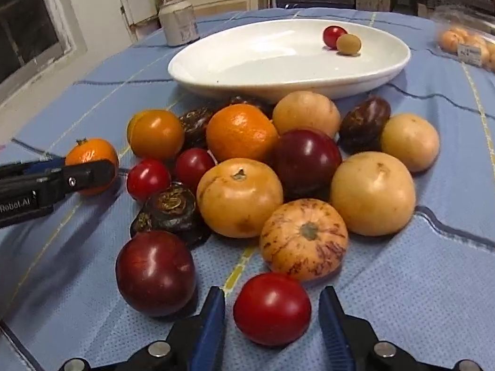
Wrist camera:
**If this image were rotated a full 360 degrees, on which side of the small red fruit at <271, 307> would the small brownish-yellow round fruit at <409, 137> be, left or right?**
right

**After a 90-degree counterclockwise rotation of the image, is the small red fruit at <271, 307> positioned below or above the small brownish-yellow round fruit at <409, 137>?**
below

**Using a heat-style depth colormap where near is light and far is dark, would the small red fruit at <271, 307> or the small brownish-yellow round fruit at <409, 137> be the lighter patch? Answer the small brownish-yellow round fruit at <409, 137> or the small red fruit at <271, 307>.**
the small red fruit

